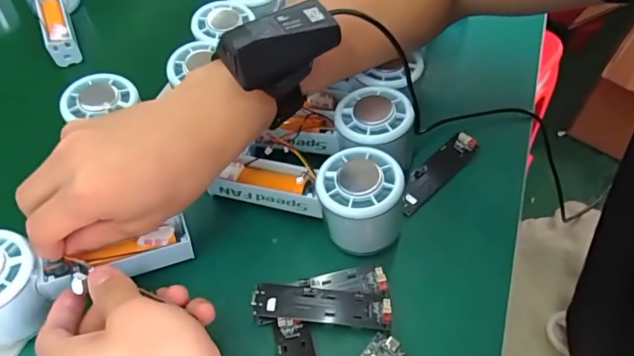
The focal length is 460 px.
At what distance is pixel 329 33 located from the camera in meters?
0.276

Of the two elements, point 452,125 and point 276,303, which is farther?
point 452,125

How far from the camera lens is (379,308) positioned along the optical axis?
30.8 cm

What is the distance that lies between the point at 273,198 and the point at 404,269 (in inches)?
4.19

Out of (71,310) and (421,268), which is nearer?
(71,310)

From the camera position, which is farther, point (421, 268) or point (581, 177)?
point (581, 177)

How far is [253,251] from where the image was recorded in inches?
13.61

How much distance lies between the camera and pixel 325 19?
0.907 ft

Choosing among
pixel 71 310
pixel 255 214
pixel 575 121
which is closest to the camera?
pixel 71 310

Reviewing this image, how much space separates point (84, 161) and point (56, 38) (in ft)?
0.980

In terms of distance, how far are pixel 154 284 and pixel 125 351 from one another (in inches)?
4.80

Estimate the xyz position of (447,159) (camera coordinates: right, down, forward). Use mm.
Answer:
(107, -15, 385)

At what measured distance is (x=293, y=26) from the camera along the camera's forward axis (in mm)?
264

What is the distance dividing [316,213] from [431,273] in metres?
0.092

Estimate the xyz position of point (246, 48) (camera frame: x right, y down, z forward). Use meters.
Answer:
(-0.038, -0.069, 0.247)

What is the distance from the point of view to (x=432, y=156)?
0.385 metres

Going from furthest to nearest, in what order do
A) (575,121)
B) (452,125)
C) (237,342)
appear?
(575,121) > (452,125) > (237,342)

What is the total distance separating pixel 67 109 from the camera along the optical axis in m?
0.350

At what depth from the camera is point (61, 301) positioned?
27.9 cm

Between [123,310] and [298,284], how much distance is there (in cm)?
12.6

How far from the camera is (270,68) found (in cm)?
26.3

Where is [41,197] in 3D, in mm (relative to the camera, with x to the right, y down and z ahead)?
(-158, 11, 261)

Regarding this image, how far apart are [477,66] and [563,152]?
3.370 ft
